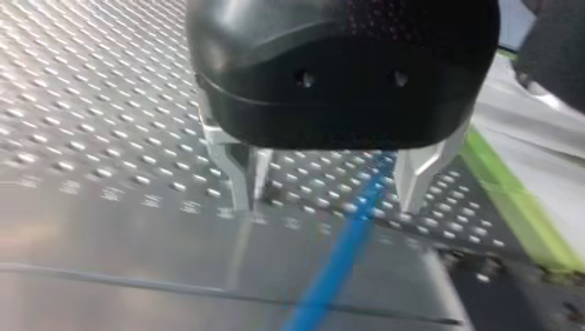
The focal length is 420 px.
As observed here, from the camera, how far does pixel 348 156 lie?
32.8 cm

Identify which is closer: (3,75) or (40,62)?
(3,75)

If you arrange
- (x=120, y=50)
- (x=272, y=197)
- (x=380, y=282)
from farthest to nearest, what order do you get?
1. (x=120, y=50)
2. (x=272, y=197)
3. (x=380, y=282)

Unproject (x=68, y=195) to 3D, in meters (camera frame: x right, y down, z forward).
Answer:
(-0.117, 0.008, 0.215)

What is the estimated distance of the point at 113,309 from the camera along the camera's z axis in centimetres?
17.4

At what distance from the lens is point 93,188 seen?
0.22 meters

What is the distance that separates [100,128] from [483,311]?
0.827ft

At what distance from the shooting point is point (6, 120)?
0.24 metres

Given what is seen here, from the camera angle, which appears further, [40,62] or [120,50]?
[120,50]

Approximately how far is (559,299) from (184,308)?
23.1 cm

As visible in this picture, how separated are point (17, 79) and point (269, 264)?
0.698ft

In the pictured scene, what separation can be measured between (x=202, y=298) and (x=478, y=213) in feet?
0.73

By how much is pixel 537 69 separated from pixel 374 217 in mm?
686

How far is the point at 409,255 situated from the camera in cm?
25.7

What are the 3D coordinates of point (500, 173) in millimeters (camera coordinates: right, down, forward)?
(187, -5, 388)

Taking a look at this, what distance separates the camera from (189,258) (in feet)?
0.68

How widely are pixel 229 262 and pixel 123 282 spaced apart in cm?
5.0

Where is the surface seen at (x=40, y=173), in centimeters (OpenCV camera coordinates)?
(-13.5, -0.3, 22.1)

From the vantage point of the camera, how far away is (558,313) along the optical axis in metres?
0.25

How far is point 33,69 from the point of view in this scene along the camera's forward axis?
0.962 ft

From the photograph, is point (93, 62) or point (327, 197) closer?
point (327, 197)

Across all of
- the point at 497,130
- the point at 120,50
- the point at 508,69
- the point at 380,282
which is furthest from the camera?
the point at 508,69

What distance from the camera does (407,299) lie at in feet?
0.75
